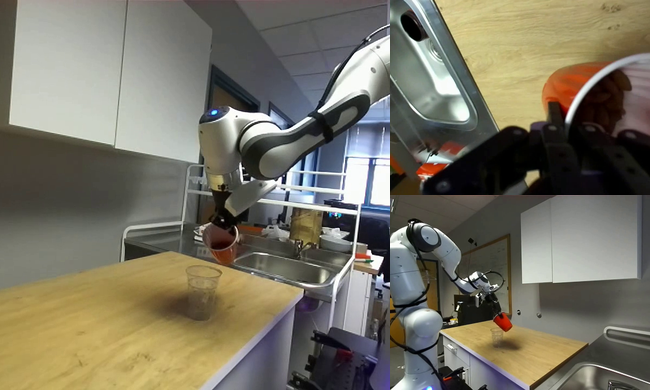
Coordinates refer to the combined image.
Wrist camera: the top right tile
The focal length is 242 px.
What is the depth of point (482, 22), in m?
0.465
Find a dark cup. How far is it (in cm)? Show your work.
Pixel: (413, 27)
Opposite edges: (404, 13), (421, 41)
Span in the image = √((421 − 404)² + (41 − 13)²) = 33 px
Actual span ≈ 9.4 cm
Distance from the camera = focal length × actual span ÷ span in the image = 242 × 9.4 ÷ 33 = 68.9 cm
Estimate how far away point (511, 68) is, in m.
0.494
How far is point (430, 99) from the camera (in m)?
0.915
